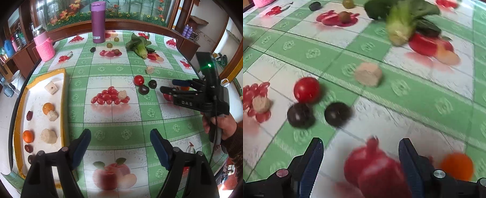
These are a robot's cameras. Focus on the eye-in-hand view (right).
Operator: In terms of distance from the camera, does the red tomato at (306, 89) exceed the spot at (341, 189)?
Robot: Yes.
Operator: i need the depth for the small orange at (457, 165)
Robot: Somewhere near 11.8cm.
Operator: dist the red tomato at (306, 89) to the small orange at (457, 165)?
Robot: roughly 16.2cm
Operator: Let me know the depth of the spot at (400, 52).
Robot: 23.0cm.
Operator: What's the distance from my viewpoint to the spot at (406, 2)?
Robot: That's 21.7cm.
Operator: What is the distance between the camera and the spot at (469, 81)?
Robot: Roughly 20.1cm.
